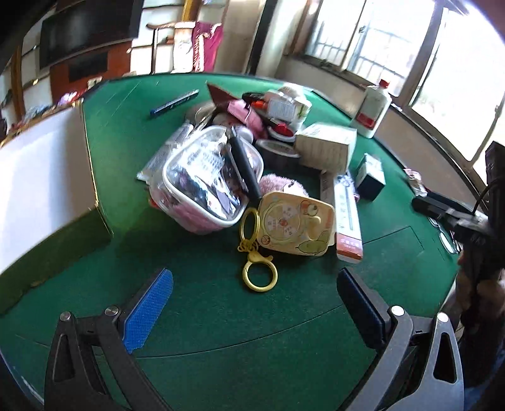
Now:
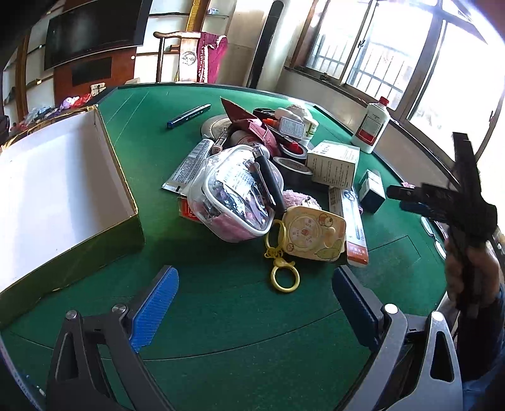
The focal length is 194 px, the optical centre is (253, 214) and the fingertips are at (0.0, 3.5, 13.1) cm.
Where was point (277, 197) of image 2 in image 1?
[250, 182]
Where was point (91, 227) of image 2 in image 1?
[63, 220]
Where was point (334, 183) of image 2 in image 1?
[325, 167]
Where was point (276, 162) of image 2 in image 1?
[258, 145]
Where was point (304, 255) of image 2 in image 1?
[282, 248]
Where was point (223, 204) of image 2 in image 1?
[182, 192]
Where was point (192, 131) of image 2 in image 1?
[175, 118]
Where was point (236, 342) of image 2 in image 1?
[208, 344]
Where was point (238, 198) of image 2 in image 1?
[202, 184]
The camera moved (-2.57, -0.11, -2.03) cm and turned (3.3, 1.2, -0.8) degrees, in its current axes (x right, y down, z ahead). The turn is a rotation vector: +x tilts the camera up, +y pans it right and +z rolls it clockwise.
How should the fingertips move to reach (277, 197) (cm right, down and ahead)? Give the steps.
In image 1: (250, 182)
Lens distortion: small
Without the rotation = (250, 182) rotated by (-3.3, -1.2, 0.8) degrees = (246, 193)
Parallax in x = 246 − 277 = -31 px
Pixels from centre = 246 − 253 = -7 px
Depth = (focal length × move right − pixels from centre × move ahead) ÷ parallax = (194 × (-2.57) − (-7) × (-2.03)) ÷ (-31) = (-498.58 − 14.21) ÷ (-31) = -512.79 ÷ (-31) = 16.5 cm
Right of the camera = (x − centre x) × depth ÷ focal length = (277 − 253) × 16.5 ÷ 194 = 2.0 cm
Down from the camera = (y − centre y) × depth ÷ focal length = (197 − 214) × 16.5 ÷ 194 = -1.4 cm
Offset = (right, down, depth) − fingertips = (2.0, -1.4, 16.5) − (0.0, 3.5, 13.1) = (2.0, -4.9, 3.4) cm
Is that point where the fingertips would close? no
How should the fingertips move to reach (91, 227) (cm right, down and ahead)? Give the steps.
In image 1: (63, 220)
Lens distortion: too large to triangulate
Depth ≈ 13.0 cm
Right of the camera ≈ -14.6 cm
Down from the camera ≈ 1.2 cm
Offset = (right, down, depth) − fingertips = (-14.6, 1.2, 13.0) − (0.0, 3.5, 13.1) = (-14.6, -2.3, -0.1) cm
Is that point where the fingertips would close? no
